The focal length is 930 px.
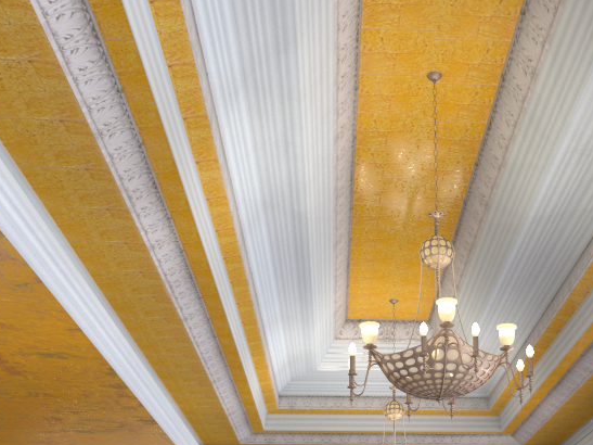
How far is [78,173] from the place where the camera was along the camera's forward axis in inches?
194

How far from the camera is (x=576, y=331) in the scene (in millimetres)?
7369

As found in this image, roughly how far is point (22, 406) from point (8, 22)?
3.96 meters

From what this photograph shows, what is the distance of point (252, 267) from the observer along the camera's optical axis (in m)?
7.24

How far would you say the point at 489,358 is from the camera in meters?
5.09

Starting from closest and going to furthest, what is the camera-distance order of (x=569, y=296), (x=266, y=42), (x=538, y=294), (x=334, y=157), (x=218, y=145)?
(x=266, y=42) → (x=218, y=145) → (x=334, y=157) → (x=569, y=296) → (x=538, y=294)

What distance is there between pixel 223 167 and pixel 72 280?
3.79ft

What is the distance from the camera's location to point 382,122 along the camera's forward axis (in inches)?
259

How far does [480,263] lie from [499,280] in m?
0.23

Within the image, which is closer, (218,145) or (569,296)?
(218,145)

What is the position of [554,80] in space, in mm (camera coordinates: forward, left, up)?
(5493, -1473, 791)

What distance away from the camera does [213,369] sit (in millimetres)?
8150

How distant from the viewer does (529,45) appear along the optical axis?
18.2 feet

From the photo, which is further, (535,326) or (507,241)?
(535,326)

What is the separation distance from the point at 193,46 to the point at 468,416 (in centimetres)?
718

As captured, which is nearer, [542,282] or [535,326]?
[542,282]

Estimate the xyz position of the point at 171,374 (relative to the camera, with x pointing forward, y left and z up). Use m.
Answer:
(8.22, 1.10, -1.33)

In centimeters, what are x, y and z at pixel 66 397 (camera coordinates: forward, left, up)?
(682, 167, -127)

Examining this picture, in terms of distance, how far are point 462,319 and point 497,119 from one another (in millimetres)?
3155

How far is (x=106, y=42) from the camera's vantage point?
163 inches

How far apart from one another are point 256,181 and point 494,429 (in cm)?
564

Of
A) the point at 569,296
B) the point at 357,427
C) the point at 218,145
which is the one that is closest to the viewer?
the point at 218,145

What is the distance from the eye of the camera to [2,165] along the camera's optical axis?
400 centimetres
